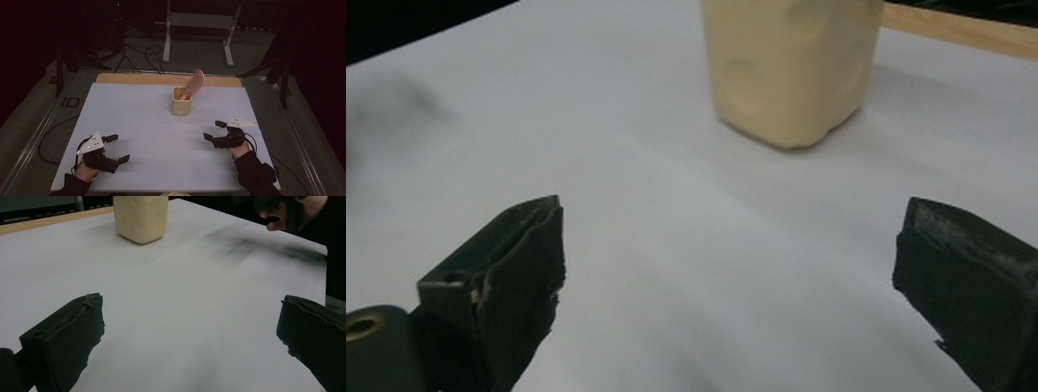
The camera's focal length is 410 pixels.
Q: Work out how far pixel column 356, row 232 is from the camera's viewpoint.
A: 25.9 cm.
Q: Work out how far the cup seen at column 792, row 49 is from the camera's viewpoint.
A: 20.3 cm.
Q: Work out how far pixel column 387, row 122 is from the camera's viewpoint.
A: 35.4 cm.
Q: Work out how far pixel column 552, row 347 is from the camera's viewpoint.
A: 18.4 cm.
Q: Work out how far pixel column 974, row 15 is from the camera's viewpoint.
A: 156.7 cm.
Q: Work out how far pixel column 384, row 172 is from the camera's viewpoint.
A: 30.1 cm.
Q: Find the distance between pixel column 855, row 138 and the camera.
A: 25.6 cm.
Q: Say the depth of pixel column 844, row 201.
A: 22.2 cm.
